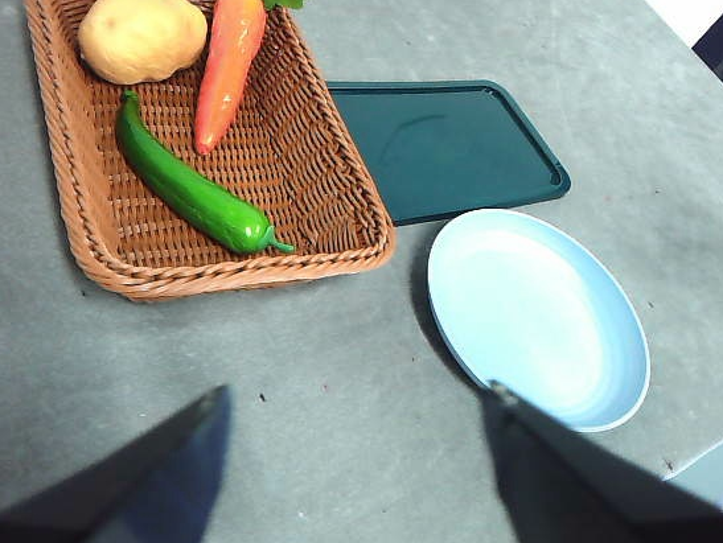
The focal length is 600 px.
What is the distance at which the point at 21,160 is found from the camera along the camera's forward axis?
1.252ft

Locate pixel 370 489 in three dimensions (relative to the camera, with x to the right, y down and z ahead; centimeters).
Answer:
(0.5, 12.9, 35.4)

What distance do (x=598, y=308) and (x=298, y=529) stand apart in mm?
324

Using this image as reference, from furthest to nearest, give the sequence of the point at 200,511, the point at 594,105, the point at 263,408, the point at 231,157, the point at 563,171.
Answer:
1. the point at 594,105
2. the point at 563,171
3. the point at 231,157
4. the point at 263,408
5. the point at 200,511

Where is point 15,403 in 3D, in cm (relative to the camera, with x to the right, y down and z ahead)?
(-17.6, 6.7, 30.5)

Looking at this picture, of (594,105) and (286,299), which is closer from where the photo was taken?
(286,299)

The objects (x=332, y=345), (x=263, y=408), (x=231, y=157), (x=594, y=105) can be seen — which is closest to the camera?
(x=263, y=408)

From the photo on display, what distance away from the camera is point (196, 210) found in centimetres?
37.8

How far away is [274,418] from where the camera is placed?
1.164 feet

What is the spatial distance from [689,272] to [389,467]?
16.52 inches

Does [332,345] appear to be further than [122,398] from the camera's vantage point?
Yes

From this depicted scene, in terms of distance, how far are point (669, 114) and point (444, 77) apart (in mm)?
354

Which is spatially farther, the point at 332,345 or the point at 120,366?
the point at 332,345

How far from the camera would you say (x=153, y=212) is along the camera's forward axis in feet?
1.29

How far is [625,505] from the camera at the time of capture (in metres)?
0.08

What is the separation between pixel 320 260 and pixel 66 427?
0.525 feet

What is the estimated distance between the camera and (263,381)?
0.36 metres

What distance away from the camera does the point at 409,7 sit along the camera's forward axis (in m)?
0.68

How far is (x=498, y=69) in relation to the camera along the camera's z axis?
687mm

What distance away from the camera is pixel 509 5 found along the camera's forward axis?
78.5 centimetres

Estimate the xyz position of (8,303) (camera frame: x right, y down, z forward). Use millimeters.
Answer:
(-194, 17, 330)

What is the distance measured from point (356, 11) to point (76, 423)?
19.69 inches

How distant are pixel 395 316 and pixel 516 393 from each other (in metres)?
0.10
